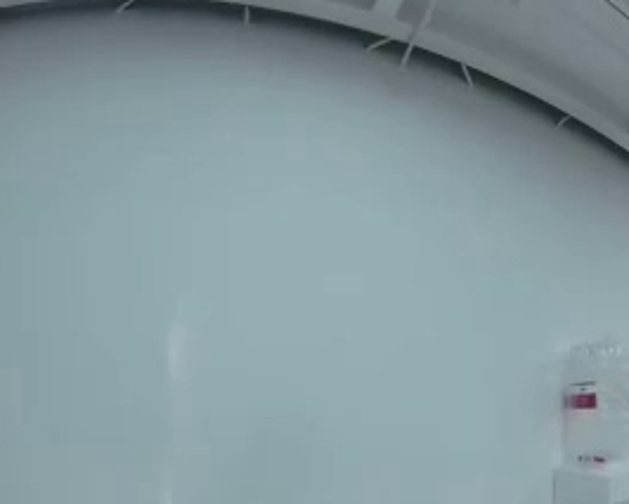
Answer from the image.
Is point (x=98, y=424) in front of point (x=334, y=176), as seen from the camera? True or false?
=> true
How far is point (x=161, y=460) from where the picture was taken (centimeters)? Round it.
=> 80 cm
From where this photo was taken, how far away is point (x=318, y=95) (centimeters)? Round it.
=> 143 cm
camera to point (x=147, y=490) longer than camera to point (x=221, y=261)? True or false?
=> false
How much distance lies between point (x=318, y=95) and point (x=202, y=74), point to point (centimeters)? Round it.
=> 44 cm
Can you tell how far point (x=202, y=74) is from the camera (centimeters)? Round it.
=> 136 cm
